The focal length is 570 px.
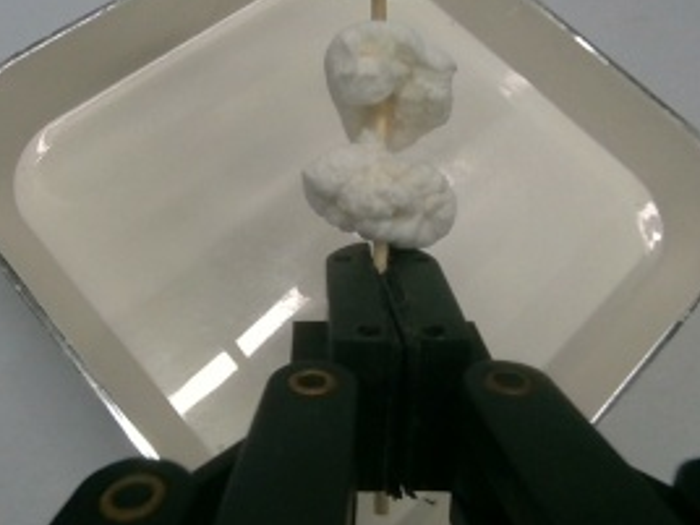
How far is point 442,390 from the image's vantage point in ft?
0.265

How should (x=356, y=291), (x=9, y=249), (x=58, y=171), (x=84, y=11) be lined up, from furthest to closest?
1. (x=84, y=11)
2. (x=58, y=171)
3. (x=9, y=249)
4. (x=356, y=291)

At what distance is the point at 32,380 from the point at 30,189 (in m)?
0.047

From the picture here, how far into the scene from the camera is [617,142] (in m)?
0.162

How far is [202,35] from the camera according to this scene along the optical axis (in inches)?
6.25

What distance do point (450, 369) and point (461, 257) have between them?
0.069 m

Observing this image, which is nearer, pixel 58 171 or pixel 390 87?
pixel 390 87

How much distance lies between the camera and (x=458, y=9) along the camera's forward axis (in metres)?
0.172

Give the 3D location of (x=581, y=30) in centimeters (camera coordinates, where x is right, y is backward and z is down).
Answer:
(7.4, -18.5, -7.5)

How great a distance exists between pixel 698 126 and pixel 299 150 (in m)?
0.123

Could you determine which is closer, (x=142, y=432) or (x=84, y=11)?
(x=142, y=432)

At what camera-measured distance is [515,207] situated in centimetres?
15.4

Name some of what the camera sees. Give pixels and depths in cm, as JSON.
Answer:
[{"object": "skewer", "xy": [380, 121], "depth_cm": 10.8}]

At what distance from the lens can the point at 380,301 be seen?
0.303 ft

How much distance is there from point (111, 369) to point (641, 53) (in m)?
0.183

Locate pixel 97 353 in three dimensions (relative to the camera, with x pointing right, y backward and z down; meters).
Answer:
(-0.053, -0.116, 0.019)

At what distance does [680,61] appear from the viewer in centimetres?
18.7

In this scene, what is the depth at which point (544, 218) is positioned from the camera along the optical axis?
0.506ft
